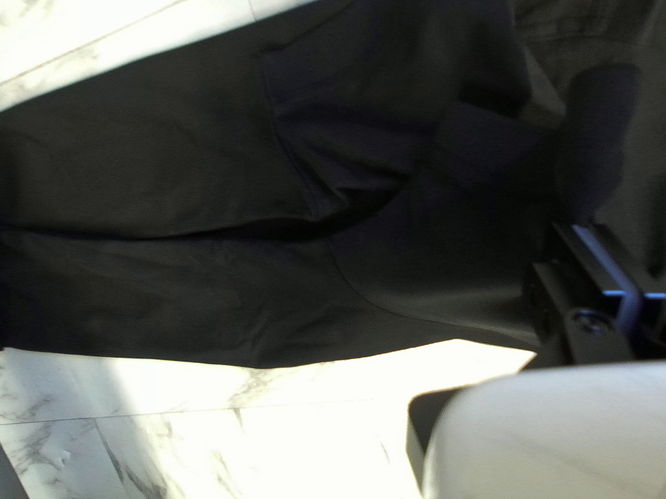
Query: How far away from the viewer does the surface at x=649, y=137 sit? Give it in centimeters. A rough figure will do. Don't use digits.
Result: Twenty-five centimetres.
Query: How far away from the viewer does the surface at x=105, y=245 sit? Give it in centimeters. A rough figure will do. Don't use digits.
Result: Forty-two centimetres.
Query: How far away from the viewer does the surface at x=21, y=81 sit? Give it in centimeters. A rough figure will do. Don't use digits.
Result: Forty-one centimetres.
Query: How far away from the viewer does the surface at x=107, y=122 sit? Give it in centimeters. A rough figure will do. Don't use digits.
Result: Thirty-nine centimetres.
Query: How far away from the viewer does the surface at x=574, y=22 sit? Give it in centimeters. A rough figure will do. Don't use digits.
Result: Twenty-four centimetres.
Query: How far away from the viewer does the surface at x=663, y=203 sit? Give it in centimeters. A rough figure will do. Don't use digits.
Result: Twenty-six centimetres.
